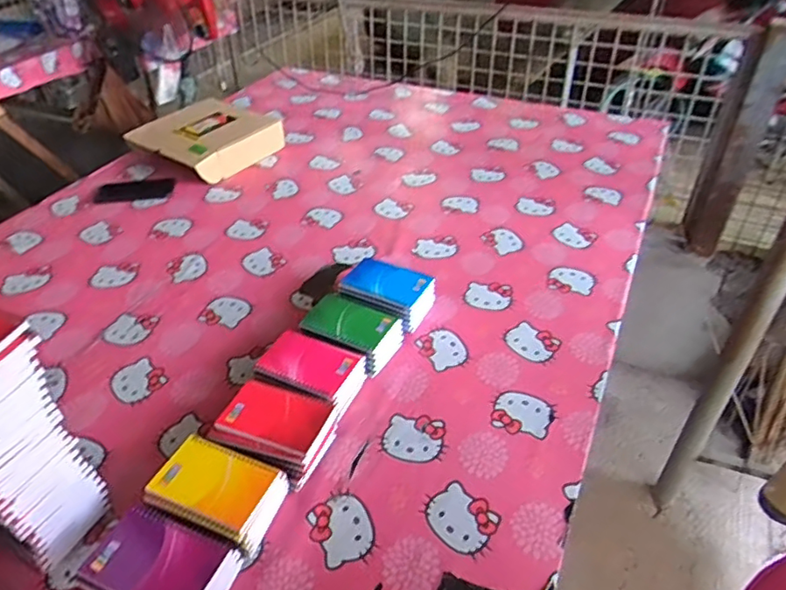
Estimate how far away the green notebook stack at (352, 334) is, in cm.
85.6
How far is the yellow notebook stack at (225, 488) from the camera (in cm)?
65.1
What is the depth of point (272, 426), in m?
0.687
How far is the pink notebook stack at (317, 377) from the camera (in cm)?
79.2
